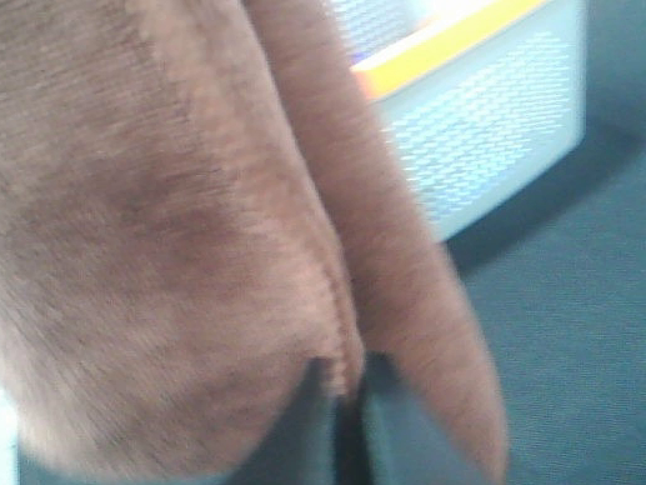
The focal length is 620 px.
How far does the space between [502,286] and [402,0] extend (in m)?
0.294

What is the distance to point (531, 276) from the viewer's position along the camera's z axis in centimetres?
42.6

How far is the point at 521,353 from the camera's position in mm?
392

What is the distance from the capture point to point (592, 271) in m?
0.417

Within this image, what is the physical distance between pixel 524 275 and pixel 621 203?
3.70 inches

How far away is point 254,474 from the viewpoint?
7.7cm

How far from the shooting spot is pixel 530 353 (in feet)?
1.281

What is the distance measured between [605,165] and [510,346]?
17.6 centimetres

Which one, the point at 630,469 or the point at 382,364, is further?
the point at 630,469

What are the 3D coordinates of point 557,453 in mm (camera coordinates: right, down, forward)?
(132, 118, 349)

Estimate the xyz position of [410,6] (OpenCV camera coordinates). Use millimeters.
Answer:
(81, -218, 577)

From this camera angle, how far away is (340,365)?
0.361ft

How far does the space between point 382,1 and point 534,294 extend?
11.83 inches

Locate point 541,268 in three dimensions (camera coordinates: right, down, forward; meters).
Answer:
(0.152, 0.018, 0.429)

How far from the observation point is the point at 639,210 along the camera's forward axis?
43.9cm

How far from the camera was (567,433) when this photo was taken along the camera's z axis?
0.354m

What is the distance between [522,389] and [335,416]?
311 millimetres

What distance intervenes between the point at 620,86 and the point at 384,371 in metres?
0.500

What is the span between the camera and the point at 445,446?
8.4 cm

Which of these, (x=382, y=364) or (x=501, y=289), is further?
(x=501, y=289)
